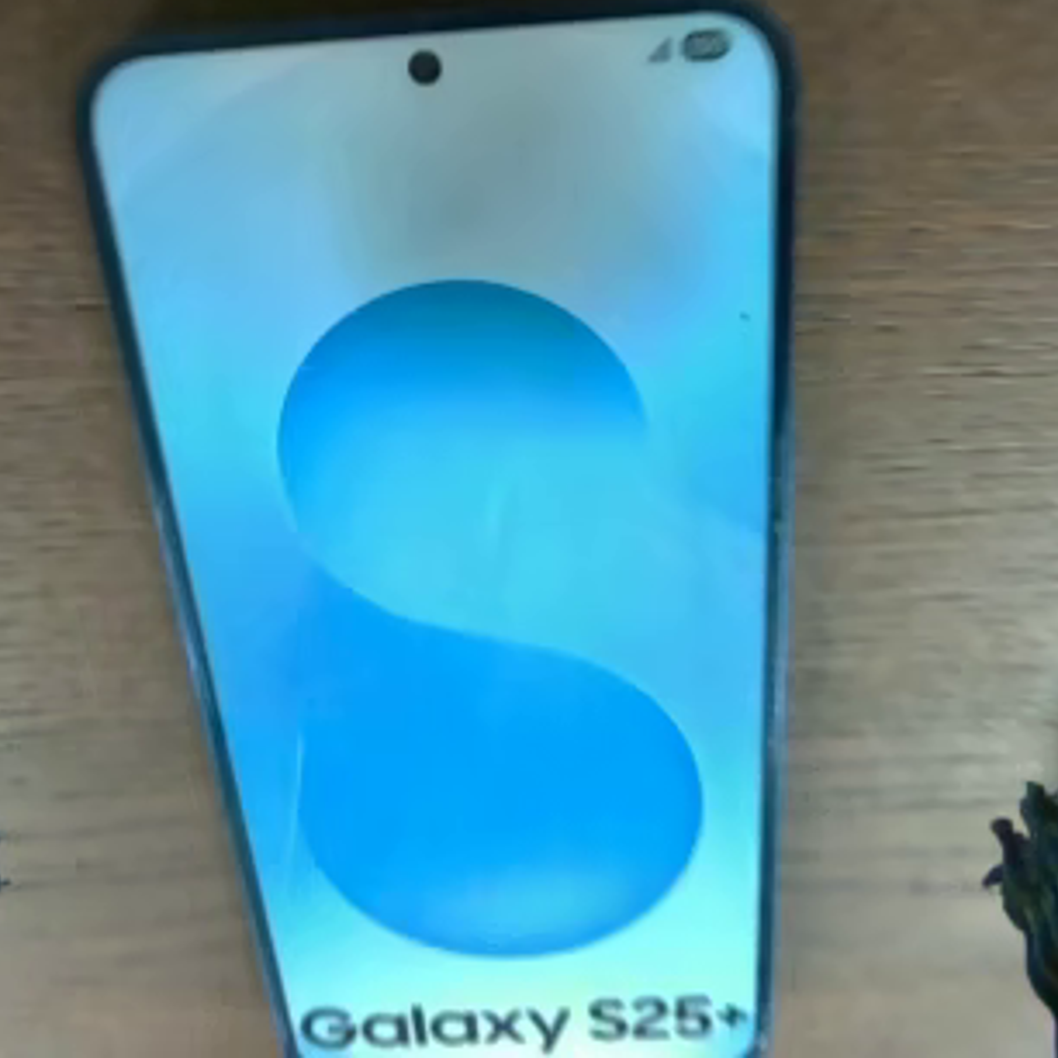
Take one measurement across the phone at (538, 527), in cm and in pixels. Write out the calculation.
Physical span ≈ 7.4 cm
Opposite edges: (164, 527), (779, 527)
Span in the image = 779 - 164 = 615 px
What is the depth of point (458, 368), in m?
0.127
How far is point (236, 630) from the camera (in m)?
0.141
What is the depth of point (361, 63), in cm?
11.4
